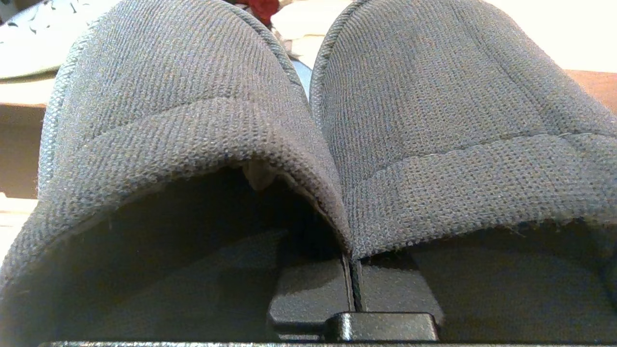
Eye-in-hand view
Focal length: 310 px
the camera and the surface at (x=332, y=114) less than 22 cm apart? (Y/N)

Y

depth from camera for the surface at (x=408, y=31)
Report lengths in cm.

12

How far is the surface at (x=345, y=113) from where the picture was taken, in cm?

11

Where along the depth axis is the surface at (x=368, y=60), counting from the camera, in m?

0.12

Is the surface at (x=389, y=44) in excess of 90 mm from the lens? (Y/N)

Y

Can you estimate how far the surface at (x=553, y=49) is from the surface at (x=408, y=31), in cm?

79

